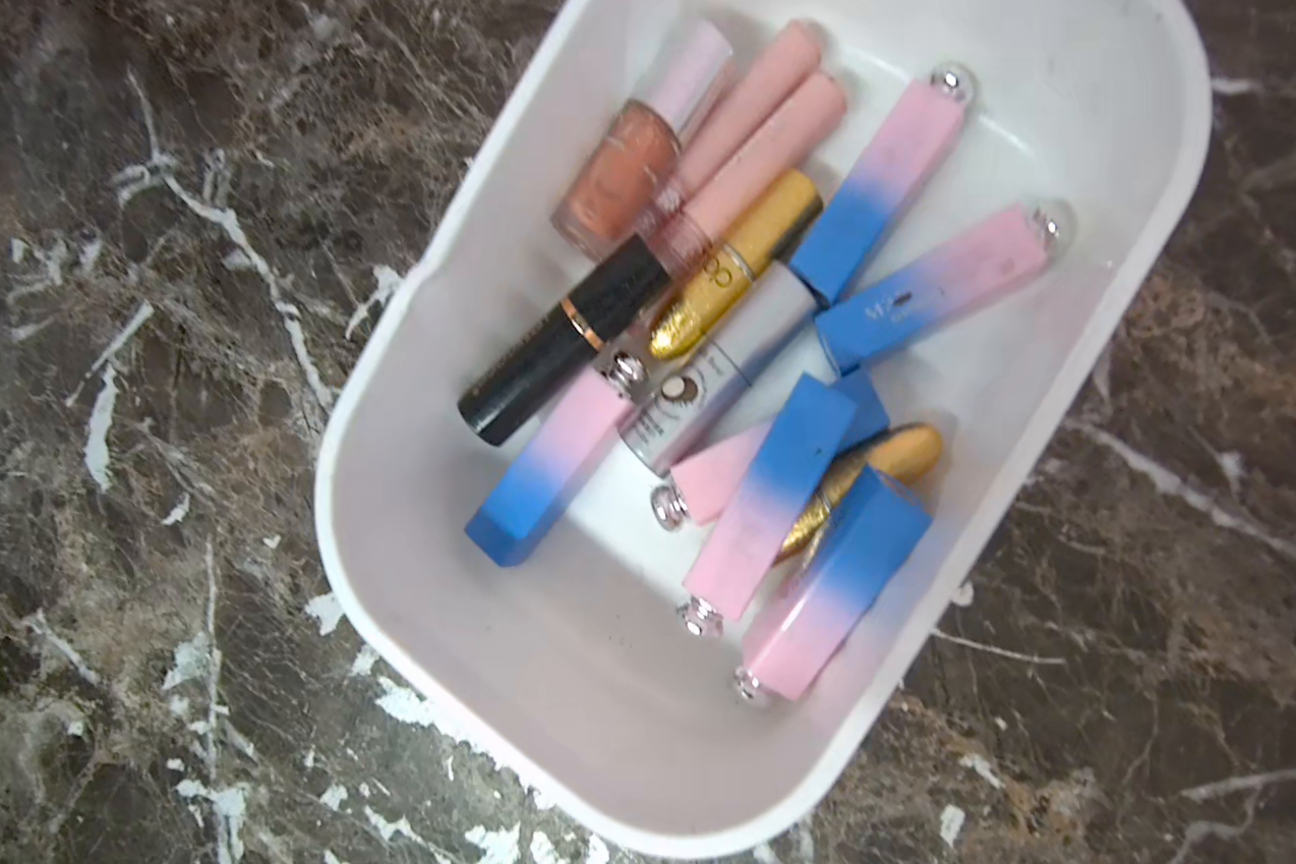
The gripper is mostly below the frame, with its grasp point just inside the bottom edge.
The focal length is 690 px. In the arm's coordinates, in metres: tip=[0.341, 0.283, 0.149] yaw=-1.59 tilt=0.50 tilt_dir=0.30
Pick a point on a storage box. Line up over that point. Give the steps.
Storage box: at (538, 691)
Spot straight below the gripper: (768, 651)
Offset right in the image ≈ -0.069 m
Offset up in the image ≈ -0.012 m
Image right, in the arm's axes = (cos(yaw), sin(yaw)) = (cos(-1.59), sin(-1.59)) = (-0.019, -1.000)
Image up, in the arm's axes = (-sin(yaw), cos(yaw)) = (1.000, -0.019)
Move = offset right × image right + offset up × image up = -0.069 × (-0.019, -1.000) + (-0.012) × (1.000, -0.019) = (-0.011, 0.069) m
New position = tip + move = (0.341, 0.283) + (-0.011, 0.069) = (0.330, 0.352) m
Length of the move = √((-0.011)² + 0.069²) = 0.070 m
Lined up already (within 0.02 m)? 0.070 ≥ 0.02, so no
